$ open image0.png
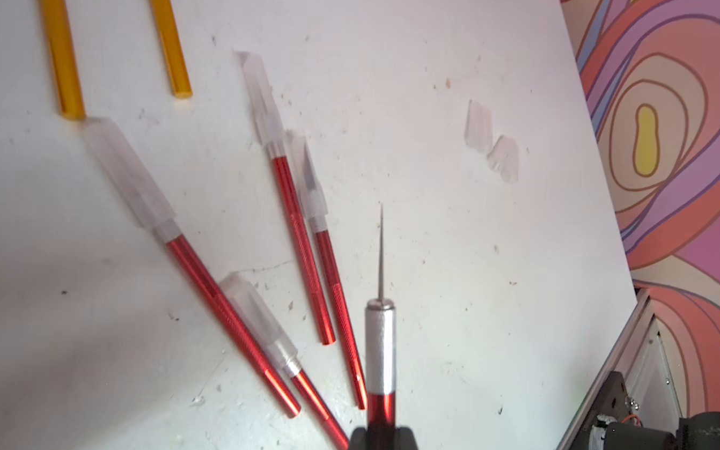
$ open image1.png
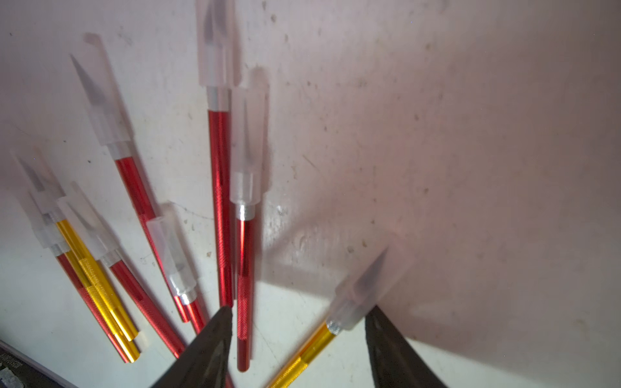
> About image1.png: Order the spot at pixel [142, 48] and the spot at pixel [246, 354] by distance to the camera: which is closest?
spot at pixel [142, 48]
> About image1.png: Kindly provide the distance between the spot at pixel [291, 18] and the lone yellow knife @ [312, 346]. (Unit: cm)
13.2
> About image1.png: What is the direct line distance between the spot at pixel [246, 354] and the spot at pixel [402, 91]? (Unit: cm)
14.7
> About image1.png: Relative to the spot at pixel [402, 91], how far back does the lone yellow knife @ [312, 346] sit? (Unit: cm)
4.1
